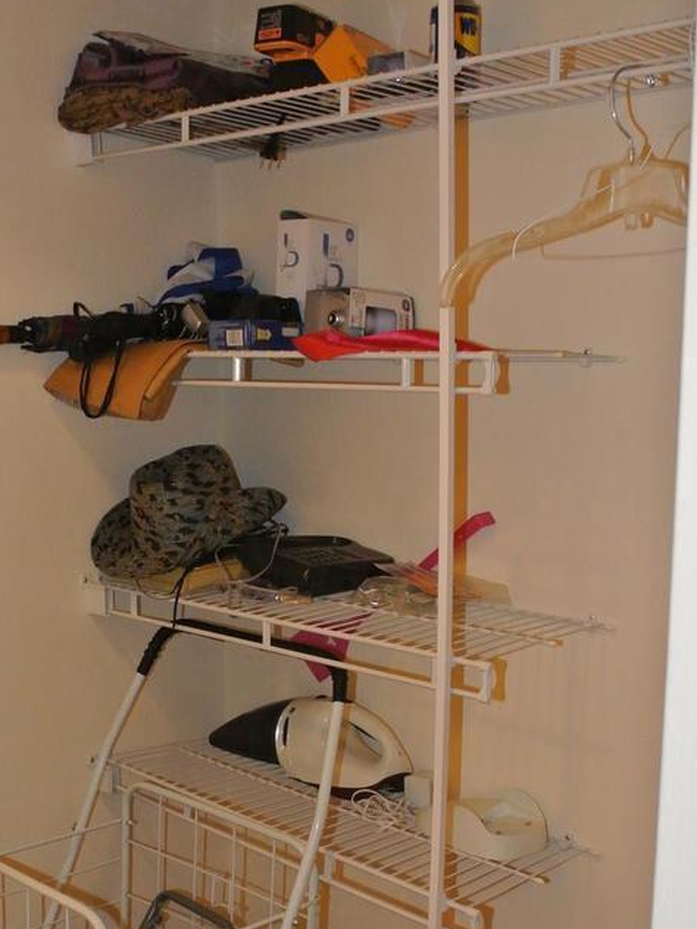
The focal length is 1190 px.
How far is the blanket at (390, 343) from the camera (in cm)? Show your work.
Edge pixels: (299, 354), (483, 346)
Real span ≈ 24.1 cm
Span in pixels = √((483 - 299)² + (354 - 346)²) = 184 px
Distance from the camera = focal length · real span / span in pixels = 1190 · 24.1 / 184 = 155.9 cm
